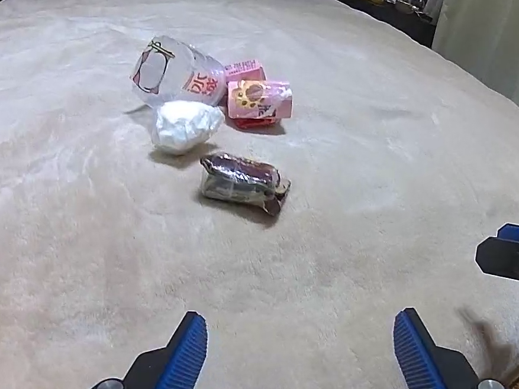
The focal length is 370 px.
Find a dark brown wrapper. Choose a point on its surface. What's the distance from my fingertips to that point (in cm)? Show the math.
Where the fingertips would meet: pixel (301, 323), depth ≈ 13.1 cm
Dark brown wrapper: pixel (245, 182), depth ≈ 23.5 cm
Ahead = object depth - fingertip depth = 23.5 - 13.1 = 10.4 cm
Right of the fingertips ≈ -3.7 cm
Down from the fingertips ≈ -6.4 cm
Straight-line distance = sqrt(ahead^2 + right^2 + down^2) = sqrt(10.4^2 + (-3.7)^2 + (-6.4)^2) = 12.8 cm
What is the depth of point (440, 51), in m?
1.891
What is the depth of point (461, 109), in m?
0.592
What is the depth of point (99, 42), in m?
0.442
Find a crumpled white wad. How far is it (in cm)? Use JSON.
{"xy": [186, 126], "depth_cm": 25.8}
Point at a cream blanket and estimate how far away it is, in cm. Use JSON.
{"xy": [5, 200], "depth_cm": 18.0}
